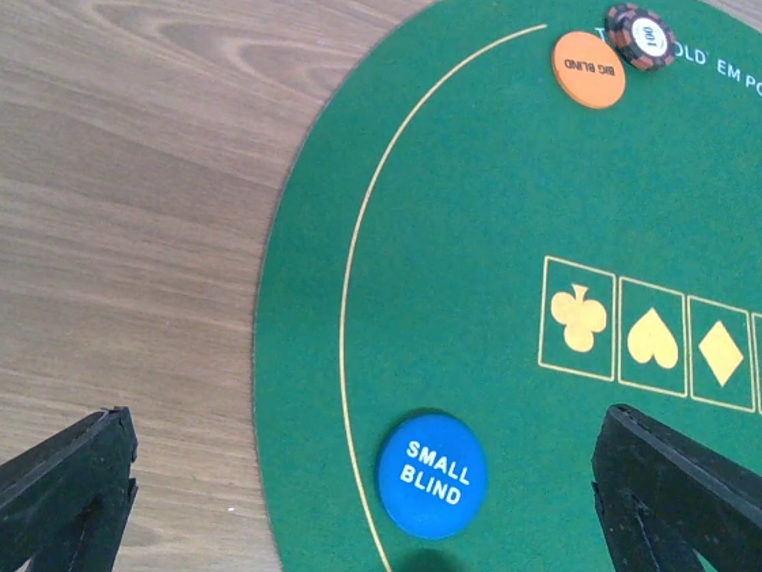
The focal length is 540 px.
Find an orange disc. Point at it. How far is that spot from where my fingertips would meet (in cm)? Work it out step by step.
Where the fingertips would meet: at (362, 442), depth ≈ 9.5 cm
Orange disc: at (587, 68), depth ≈ 30.7 cm
Forward = object depth - fingertip depth = 30.7 - 9.5 = 21.2 cm
Right of the fingertips ≈ 13.2 cm
Down from the fingertips ≈ -14.0 cm
Total distance = √(forward² + right² + down²) = √(21.2² + 13.2² + (-14.0)²) = 28.6 cm
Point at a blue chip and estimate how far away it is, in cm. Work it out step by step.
Location: (431, 462)
Edges: (432, 415), (432, 538)
Span in pixels = 538 - 415 = 123 px
True span ≈ 4.8 cm
Depth = focal length · true span / span in pixels = 540 · 4.8 / 123 = 21.1 cm
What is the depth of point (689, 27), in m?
0.348
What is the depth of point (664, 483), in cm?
7.4
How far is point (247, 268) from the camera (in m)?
0.225
